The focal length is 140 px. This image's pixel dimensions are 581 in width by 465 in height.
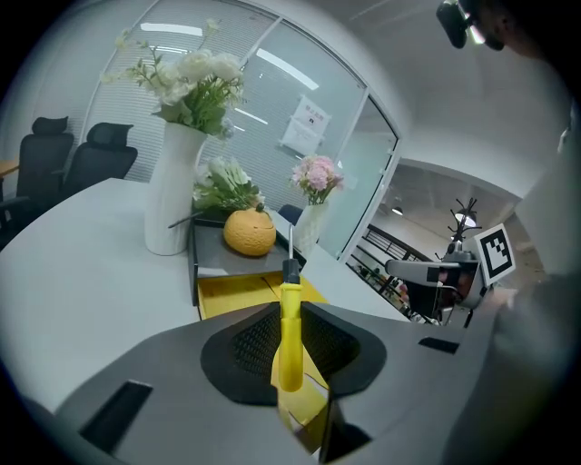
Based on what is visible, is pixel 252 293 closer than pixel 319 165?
Yes

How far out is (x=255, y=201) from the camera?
37.7 cm

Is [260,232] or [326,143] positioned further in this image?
[326,143]

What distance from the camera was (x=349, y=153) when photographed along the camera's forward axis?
4.609 feet

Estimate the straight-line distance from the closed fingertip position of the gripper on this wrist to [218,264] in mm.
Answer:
137

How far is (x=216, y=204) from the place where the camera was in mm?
269

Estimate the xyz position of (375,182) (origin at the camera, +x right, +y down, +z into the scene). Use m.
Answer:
(1.242, -0.769, 1.747)

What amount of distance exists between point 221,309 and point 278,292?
0.11 metres

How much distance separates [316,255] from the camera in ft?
1.76

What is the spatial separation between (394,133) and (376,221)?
4.14 metres

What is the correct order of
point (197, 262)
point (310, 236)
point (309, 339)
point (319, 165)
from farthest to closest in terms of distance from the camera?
point (310, 236), point (319, 165), point (197, 262), point (309, 339)

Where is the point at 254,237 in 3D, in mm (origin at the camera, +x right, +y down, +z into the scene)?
(-59, 5, 218)

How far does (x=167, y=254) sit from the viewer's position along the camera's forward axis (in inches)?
8.43

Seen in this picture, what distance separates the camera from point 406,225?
416.7 centimetres

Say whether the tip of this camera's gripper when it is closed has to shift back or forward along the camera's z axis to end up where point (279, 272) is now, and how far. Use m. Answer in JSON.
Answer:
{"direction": "forward", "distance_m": 0.130}

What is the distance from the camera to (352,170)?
1536 millimetres

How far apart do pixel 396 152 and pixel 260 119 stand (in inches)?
77.14

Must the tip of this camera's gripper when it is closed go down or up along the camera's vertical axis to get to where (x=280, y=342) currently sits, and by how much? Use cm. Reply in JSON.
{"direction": "down", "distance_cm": 3.5}

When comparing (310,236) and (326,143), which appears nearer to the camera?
(310,236)

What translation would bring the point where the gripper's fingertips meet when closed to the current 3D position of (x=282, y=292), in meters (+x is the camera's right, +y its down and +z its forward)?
(-0.014, -0.005, -0.003)

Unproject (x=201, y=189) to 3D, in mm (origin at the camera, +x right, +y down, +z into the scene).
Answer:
(-178, -90, 236)

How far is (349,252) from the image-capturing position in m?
2.01

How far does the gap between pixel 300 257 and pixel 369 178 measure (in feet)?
6.41

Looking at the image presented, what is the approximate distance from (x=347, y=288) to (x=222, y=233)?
0.38 m

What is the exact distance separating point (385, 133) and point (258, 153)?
1.83m

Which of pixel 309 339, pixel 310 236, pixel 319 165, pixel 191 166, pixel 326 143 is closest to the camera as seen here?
pixel 309 339

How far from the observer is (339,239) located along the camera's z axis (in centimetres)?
201.1
